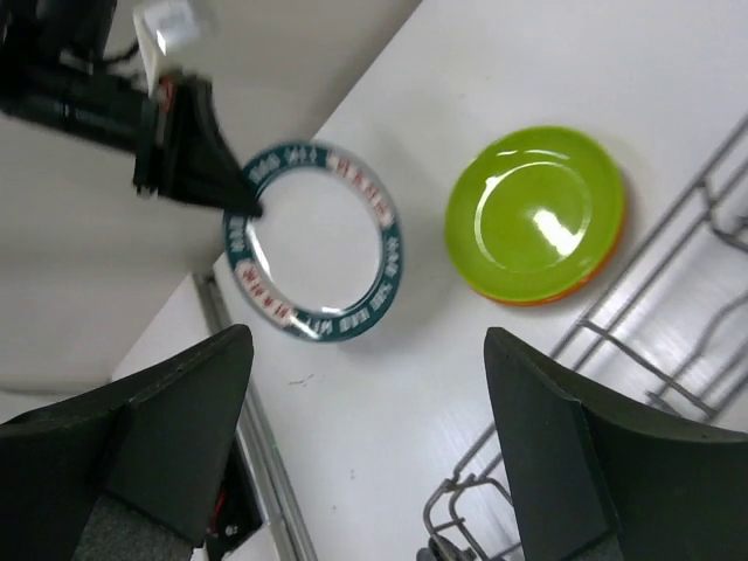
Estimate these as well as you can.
**Quick check: width of the green plate at <538, 210>, in inches? Round it. Number only.**
6

**Work out how far the green plate at <538, 210> is from the teal-rimmed plate at <313, 240>. Answer in inches. Round it. Number only.**
8

**Find the distance between the green plate at <538, 210> and the camera. Answer in inches. Round it. Number only.**
15

**Depth to the teal-rimmed plate at <313, 240>, please. Answer in inches. Round it. Number only.**
16

